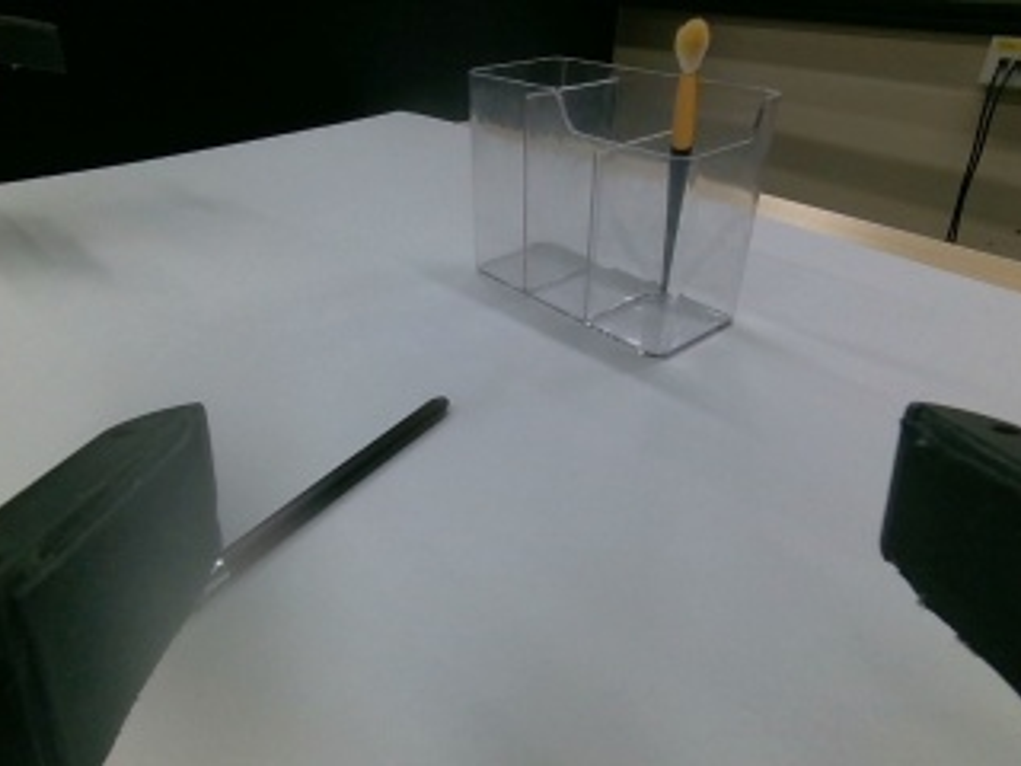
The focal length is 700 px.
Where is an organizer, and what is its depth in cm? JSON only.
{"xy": [579, 167], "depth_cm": 28.3}
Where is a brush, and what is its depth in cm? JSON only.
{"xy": [693, 36], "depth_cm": 20.3}
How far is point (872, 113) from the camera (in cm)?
133.7
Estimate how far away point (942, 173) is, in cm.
128.6
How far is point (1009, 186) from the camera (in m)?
1.227
